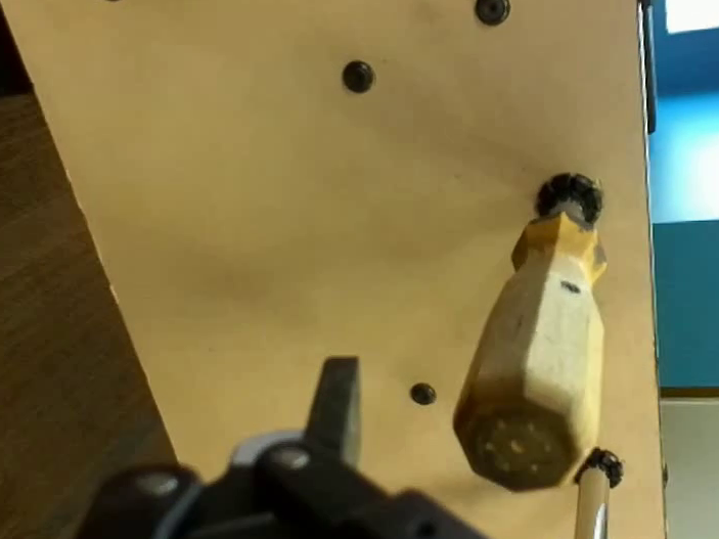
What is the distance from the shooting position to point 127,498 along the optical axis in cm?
10.5

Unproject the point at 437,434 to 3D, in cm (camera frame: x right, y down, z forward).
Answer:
(4.4, 9.3, 41.6)

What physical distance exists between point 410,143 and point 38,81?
0.200 meters

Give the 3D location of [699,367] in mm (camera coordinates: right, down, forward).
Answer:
(1065, 308, 2269)

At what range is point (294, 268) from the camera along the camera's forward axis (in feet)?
1.310

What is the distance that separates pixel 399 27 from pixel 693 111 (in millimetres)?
3485

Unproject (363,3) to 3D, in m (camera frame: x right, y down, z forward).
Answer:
(0.002, -0.114, 0.328)

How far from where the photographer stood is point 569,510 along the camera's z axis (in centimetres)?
41.0

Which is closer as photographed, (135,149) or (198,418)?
(135,149)

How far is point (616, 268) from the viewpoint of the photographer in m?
0.341

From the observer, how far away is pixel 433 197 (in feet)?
1.167

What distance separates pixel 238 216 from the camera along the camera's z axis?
39.6cm

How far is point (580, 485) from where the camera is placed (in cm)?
38.1

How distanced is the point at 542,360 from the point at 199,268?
26.7 centimetres

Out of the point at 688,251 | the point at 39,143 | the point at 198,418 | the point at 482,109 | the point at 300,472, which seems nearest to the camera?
the point at 300,472

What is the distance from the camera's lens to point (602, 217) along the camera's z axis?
332 millimetres

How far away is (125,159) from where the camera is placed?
40.8 cm

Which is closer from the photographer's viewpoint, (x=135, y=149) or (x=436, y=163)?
(x=436, y=163)

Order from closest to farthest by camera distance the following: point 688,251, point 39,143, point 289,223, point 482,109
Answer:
point 482,109, point 289,223, point 39,143, point 688,251

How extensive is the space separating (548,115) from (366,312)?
5.52 inches

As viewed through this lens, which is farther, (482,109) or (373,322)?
(373,322)

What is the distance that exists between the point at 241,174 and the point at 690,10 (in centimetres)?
392.1

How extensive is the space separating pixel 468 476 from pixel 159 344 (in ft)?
0.652
